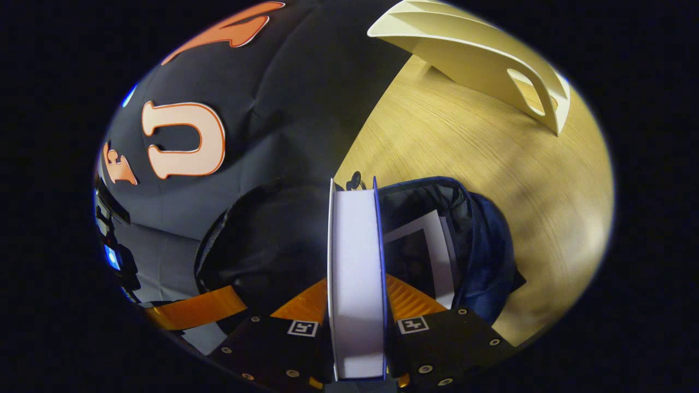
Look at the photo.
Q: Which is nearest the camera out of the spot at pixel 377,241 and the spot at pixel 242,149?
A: The spot at pixel 377,241
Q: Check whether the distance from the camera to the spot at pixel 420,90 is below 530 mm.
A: Yes
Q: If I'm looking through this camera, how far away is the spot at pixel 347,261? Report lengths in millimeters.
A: About 121 mm
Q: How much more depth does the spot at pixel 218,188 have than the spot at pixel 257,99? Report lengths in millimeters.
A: About 143 mm
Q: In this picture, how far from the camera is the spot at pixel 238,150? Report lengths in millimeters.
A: About 370 mm
